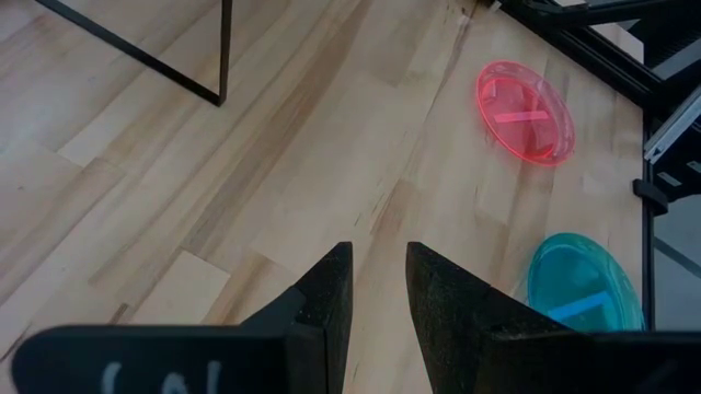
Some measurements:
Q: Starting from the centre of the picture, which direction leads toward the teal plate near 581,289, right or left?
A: right
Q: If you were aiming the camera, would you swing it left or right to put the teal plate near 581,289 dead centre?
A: right
